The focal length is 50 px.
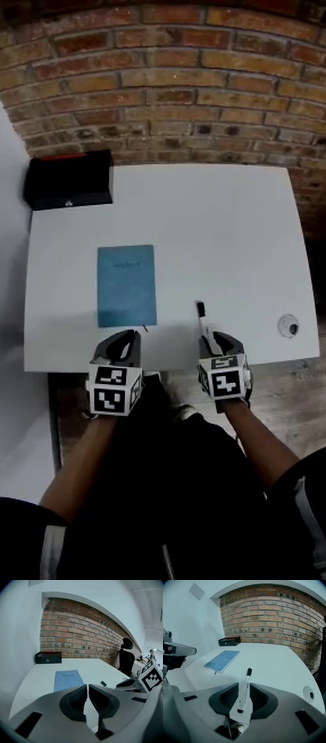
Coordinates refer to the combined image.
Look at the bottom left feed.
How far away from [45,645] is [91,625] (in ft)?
1.911

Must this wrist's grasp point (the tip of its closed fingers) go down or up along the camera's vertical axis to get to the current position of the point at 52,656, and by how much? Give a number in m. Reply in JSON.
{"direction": "up", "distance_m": 0.097}

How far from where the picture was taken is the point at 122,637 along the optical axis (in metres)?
0.783

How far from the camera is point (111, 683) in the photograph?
262 mm

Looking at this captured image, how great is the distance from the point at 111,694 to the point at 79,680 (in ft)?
0.751

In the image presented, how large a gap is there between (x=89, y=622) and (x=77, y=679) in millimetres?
642

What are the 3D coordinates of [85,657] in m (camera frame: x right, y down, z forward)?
(0.051, -0.052, 0.671)

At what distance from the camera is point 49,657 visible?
1.252 ft

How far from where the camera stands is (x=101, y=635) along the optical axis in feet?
2.001

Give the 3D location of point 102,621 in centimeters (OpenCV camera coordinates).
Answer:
(29.4, -57.9, 52.9)

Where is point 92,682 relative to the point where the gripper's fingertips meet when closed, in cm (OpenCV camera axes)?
(4.6, 7.4, 16.3)

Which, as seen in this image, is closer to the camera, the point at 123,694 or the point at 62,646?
the point at 123,694

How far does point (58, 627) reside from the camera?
0.422m

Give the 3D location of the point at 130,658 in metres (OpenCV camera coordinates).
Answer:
(0.720, -0.044, 0.496)

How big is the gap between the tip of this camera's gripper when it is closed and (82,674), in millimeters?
230

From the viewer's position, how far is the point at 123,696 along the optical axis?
0.136 feet

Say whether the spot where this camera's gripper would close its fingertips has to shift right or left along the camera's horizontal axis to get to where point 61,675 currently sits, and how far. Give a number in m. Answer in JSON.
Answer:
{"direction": "left", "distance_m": 0.145}

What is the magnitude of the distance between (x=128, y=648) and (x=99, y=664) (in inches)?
22.69

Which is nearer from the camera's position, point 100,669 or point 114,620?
point 100,669

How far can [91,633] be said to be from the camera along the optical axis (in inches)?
22.10

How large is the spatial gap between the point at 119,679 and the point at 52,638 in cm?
73.1

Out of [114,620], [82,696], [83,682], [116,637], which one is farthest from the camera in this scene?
[116,637]

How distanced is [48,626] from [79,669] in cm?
52.7

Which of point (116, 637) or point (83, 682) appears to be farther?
point (116, 637)

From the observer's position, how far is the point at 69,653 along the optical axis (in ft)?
1.884

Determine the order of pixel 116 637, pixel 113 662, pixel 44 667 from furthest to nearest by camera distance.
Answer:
pixel 113 662
pixel 116 637
pixel 44 667

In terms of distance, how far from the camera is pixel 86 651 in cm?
63.6
